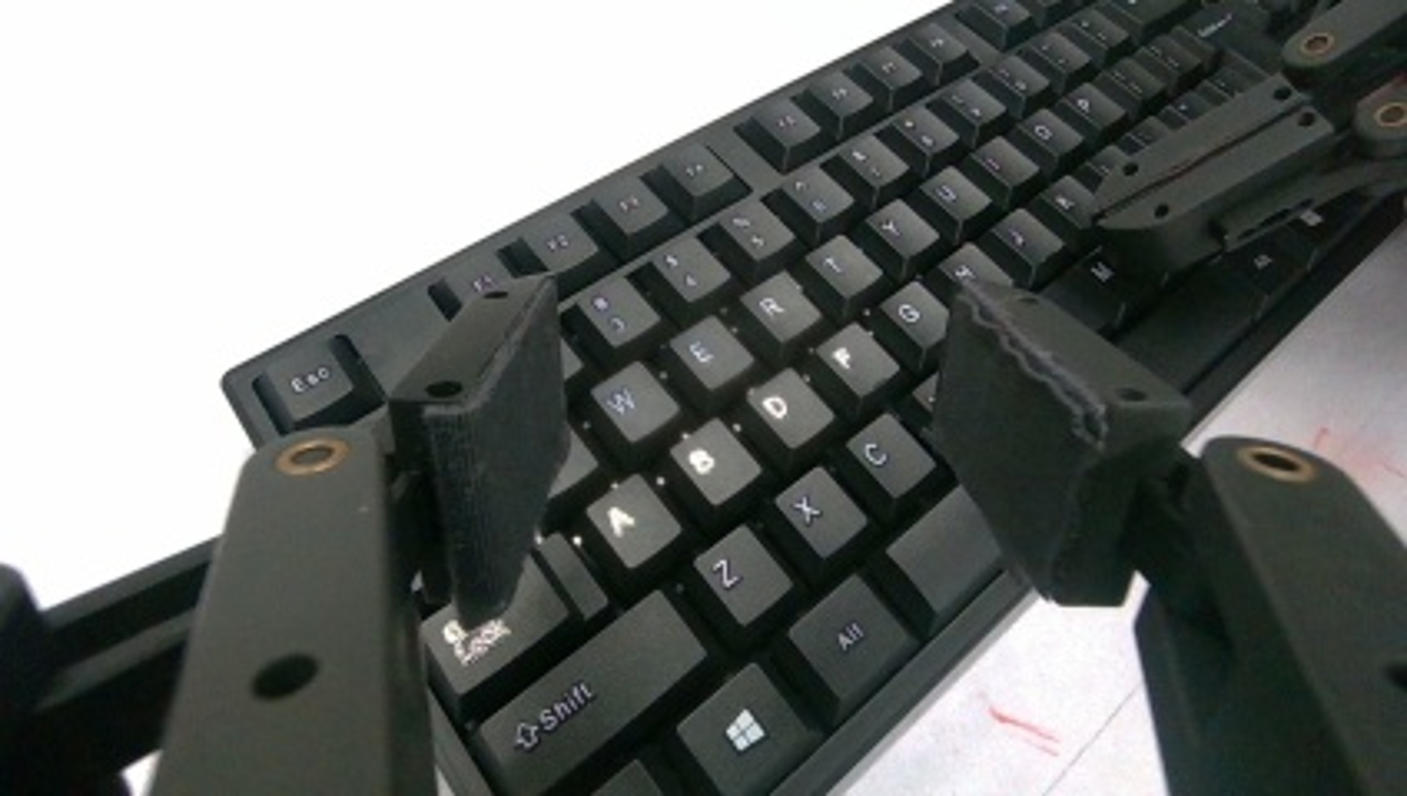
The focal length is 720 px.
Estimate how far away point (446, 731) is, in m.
0.114
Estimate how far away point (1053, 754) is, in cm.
13.3
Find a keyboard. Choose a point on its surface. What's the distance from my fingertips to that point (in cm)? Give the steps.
Where the fingertips would meet: at (735, 366), depth ≈ 10.8 cm
Keyboard: at (768, 588), depth ≈ 12.5 cm
Ahead = object depth - fingertip depth = 12.5 - 10.8 = 1.7 cm
Right of the fingertips ≈ 0.6 cm
Down from the fingertips ≈ 3.8 cm
Total distance = √(ahead² + right² + down²) = √(1.7² + 0.6² + 3.8²) = 4.2 cm
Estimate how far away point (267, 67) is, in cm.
20.3
